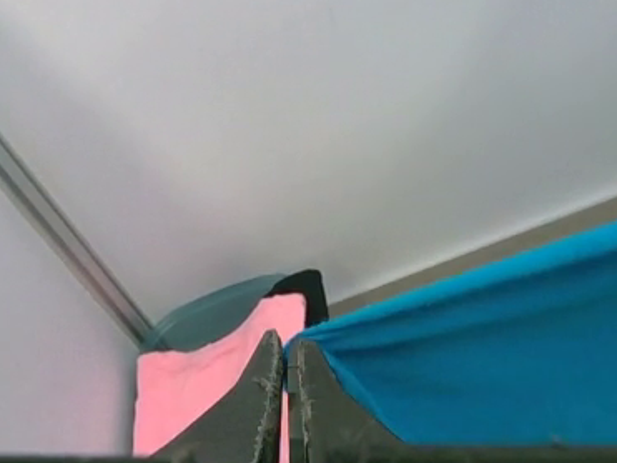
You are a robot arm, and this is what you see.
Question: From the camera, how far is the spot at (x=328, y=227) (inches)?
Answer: I'd say 33.8 in.

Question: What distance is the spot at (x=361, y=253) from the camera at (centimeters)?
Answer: Around 89.5 cm.

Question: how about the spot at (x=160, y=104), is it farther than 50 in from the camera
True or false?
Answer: false

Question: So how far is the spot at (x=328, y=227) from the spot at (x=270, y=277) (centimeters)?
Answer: Approximately 10.7 cm.

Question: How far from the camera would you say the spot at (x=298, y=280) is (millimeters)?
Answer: Somewhere near 800 mm.

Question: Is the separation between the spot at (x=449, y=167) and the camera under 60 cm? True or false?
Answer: false

